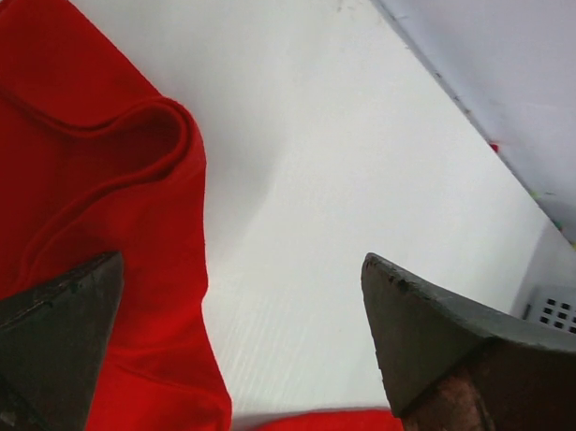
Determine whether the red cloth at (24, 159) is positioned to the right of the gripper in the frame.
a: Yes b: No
b: No
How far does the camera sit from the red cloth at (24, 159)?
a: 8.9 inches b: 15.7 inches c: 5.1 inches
c: 5.1 inches
